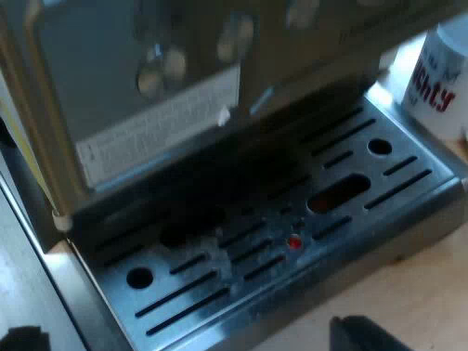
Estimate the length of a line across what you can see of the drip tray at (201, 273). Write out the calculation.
Real span ~ 12.9 cm
Opposite edges: (241, 157), (319, 302)
Span in the image = sqrt((319 - 241)**2 + (302 - 157)**2) = 165 px
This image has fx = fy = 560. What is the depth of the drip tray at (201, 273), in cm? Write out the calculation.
Depth = focal length * real span / span in the image = 560 * 12.9 / 165 = 43.8 cm
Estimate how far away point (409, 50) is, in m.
0.594
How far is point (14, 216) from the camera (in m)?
0.437
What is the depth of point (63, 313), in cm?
39.3
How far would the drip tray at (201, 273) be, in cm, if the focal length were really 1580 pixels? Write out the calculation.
Depth = focal length * real span / span in the image = 1580 * 12.9 / 165 = 123.5 cm
